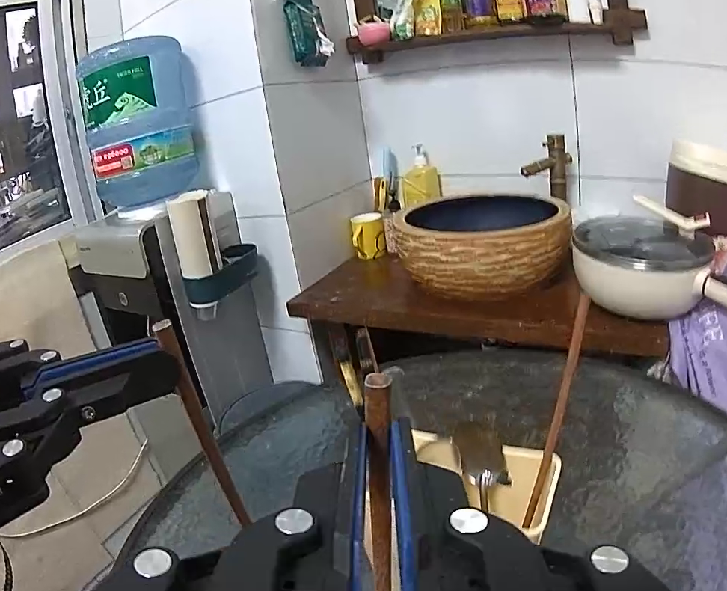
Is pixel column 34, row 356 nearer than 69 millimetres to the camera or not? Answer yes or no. No.
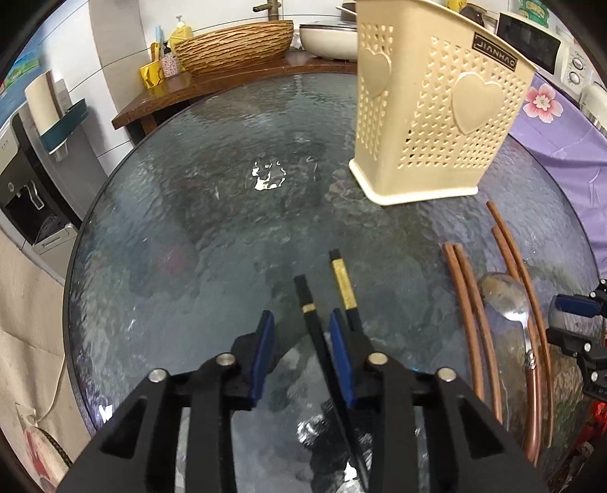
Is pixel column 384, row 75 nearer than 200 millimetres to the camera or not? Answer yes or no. Yes.
